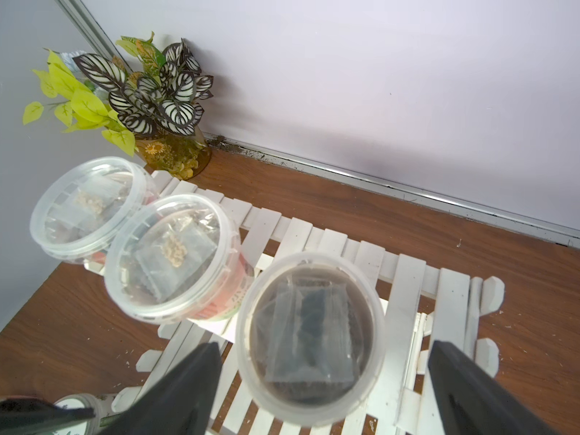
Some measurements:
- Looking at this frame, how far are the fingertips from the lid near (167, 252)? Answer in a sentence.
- The lid near (167, 252) sits 105 millimeters from the gripper's fingertips.
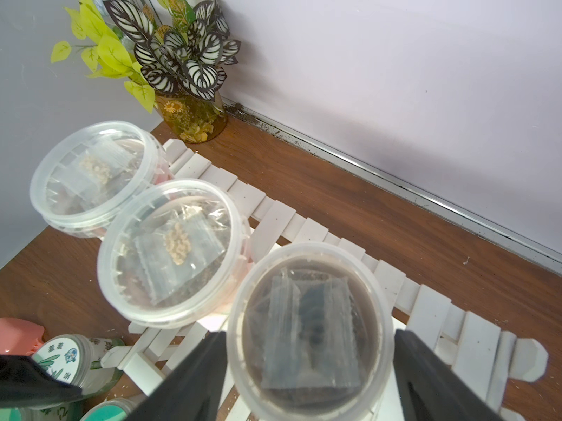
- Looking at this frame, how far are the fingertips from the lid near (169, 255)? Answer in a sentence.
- The lid near (169, 255) sits 79 millimeters from the gripper's fingertips.
